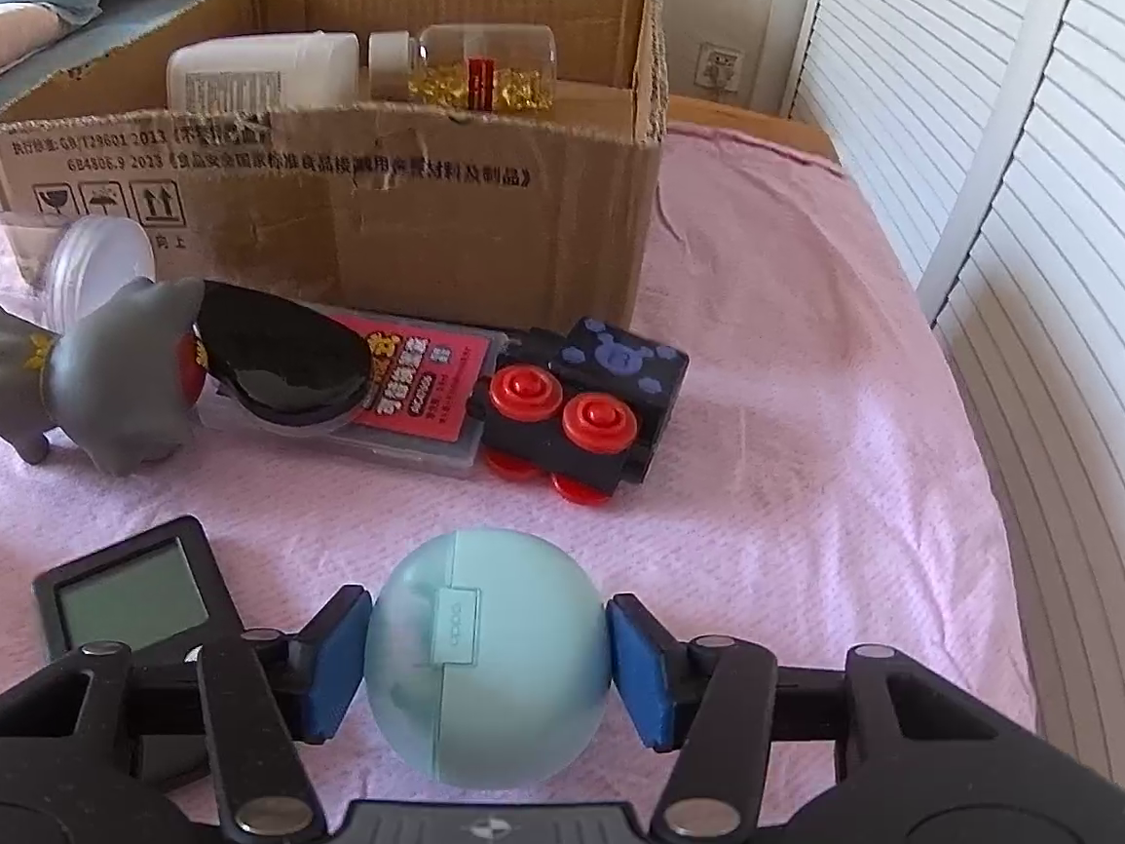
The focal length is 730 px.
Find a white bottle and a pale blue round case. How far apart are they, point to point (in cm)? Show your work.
White bottle: pixel (262, 70), depth ≈ 29.2 cm
Pale blue round case: pixel (495, 705), depth ≈ 11.4 cm
Gap across the image ≈ 23.7 cm
Depth gap = 29.2 - 11.4 = 17.8 cm
Distance = sqrt(gap across the image^2 + depth gap^2) = sqrt(23.7^2 + 17.8^2) = 29.6 cm
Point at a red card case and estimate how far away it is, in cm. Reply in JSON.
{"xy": [423, 384], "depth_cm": 22.0}
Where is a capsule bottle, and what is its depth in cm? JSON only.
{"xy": [483, 66], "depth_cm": 32.2}
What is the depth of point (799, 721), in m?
0.086
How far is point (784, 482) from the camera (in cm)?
21.1
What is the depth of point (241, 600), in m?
0.177
